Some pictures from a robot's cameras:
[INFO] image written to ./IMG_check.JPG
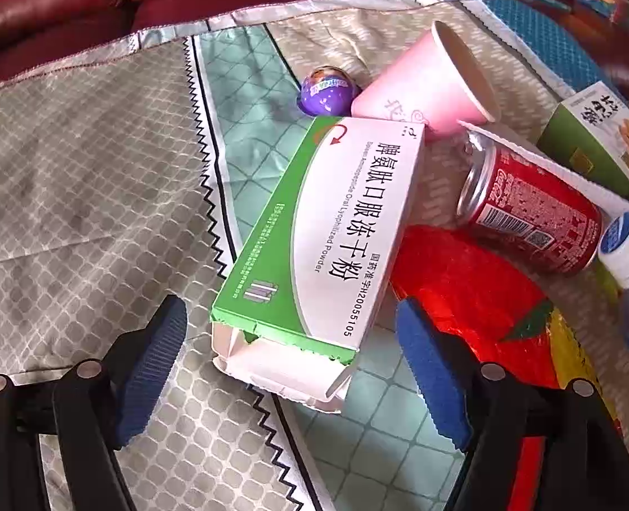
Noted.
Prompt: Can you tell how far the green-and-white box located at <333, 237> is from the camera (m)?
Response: 0.153 metres

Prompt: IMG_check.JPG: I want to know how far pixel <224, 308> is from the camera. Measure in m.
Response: 0.147 metres

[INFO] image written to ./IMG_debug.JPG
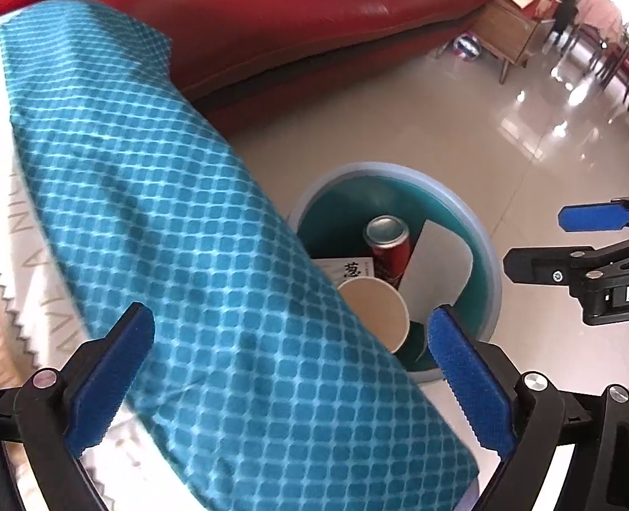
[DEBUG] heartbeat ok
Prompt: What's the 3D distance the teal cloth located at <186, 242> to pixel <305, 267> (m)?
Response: 0.076 metres

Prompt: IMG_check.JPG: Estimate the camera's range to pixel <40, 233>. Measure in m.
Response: 0.190 metres

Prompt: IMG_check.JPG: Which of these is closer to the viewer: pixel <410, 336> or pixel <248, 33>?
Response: Pixel <410, 336>

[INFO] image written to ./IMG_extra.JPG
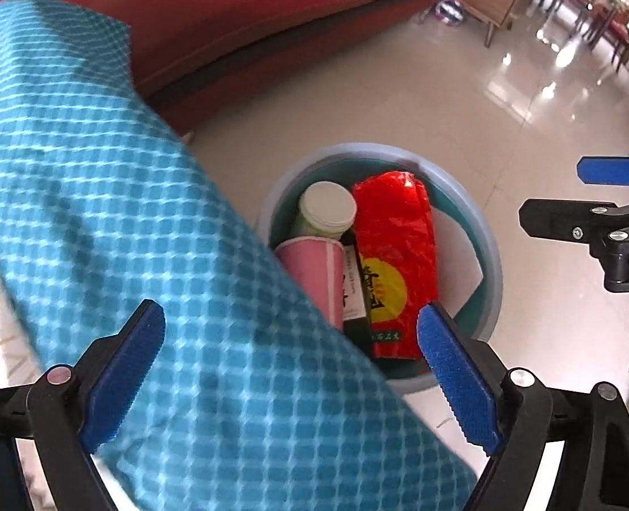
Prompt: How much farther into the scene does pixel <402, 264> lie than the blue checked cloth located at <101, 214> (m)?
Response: 0.178 metres

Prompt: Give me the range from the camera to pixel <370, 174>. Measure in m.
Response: 0.341 metres

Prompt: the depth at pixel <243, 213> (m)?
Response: 0.749 metres

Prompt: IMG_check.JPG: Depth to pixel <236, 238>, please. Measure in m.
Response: 0.194 metres

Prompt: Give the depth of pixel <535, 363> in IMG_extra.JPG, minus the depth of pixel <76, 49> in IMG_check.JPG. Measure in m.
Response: 0.298 metres

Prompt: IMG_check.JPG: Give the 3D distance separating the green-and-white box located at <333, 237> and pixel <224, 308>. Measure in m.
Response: 0.057 metres

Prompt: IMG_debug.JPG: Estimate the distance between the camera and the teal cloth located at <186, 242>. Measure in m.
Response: 0.204 metres

